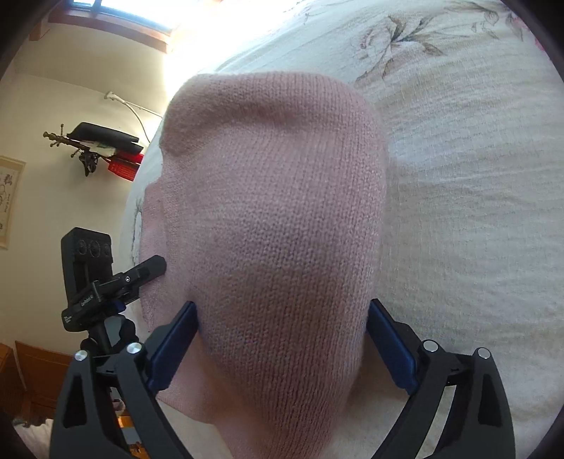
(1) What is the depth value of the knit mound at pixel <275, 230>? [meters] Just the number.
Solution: 0.090
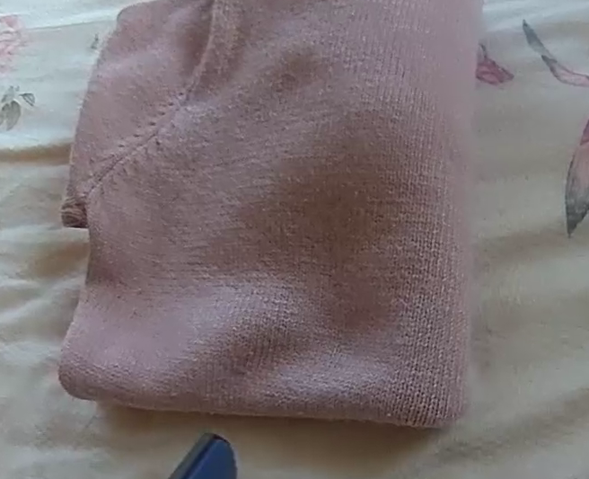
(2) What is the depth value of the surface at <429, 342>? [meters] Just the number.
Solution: 0.213
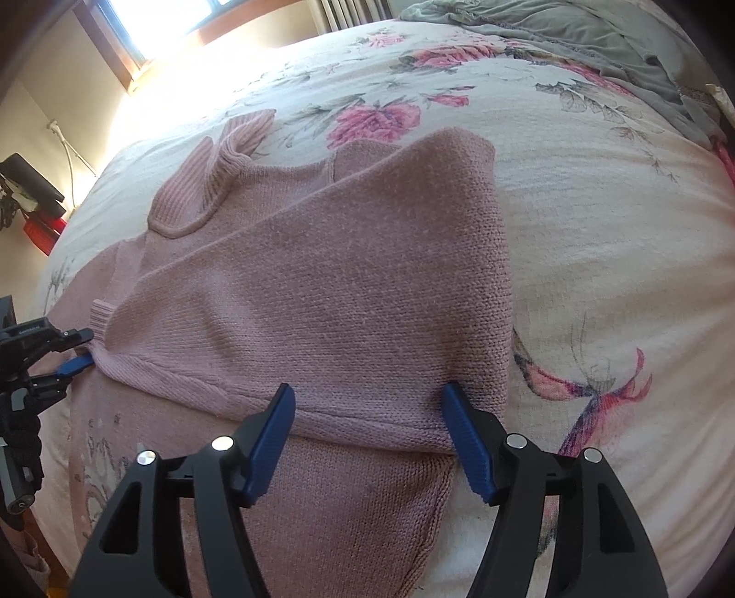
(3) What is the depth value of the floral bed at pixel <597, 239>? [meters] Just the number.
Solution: 0.108
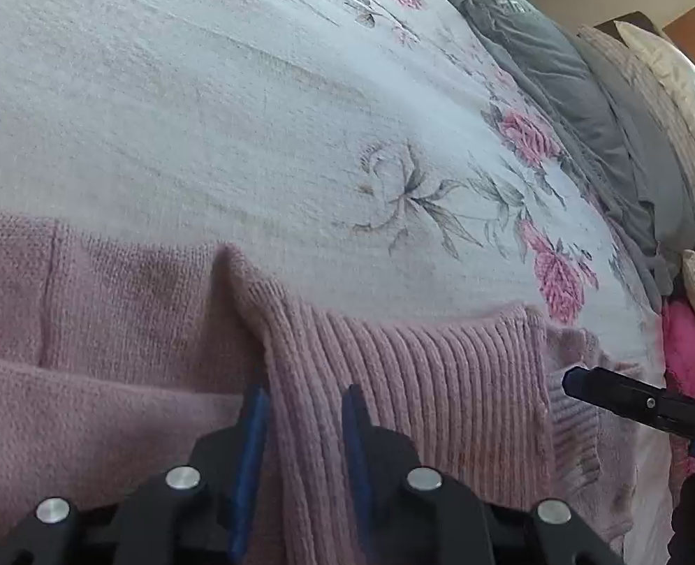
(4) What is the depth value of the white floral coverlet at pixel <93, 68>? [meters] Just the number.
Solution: 0.140
